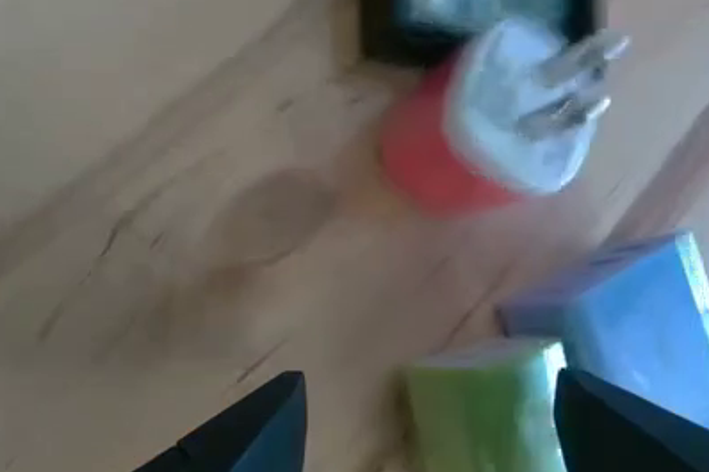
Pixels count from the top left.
* **gripper line to the green plug located at 492,437, vertical (wrist cam):** down by 1 centimeter
* **left/right shift for the green plug located at 492,437:** right by 1 centimeter
* **left-right and up-down from the tool axis to the pink-and-white plug located at 492,116:** right by 1 centimeter, up by 5 centimeters
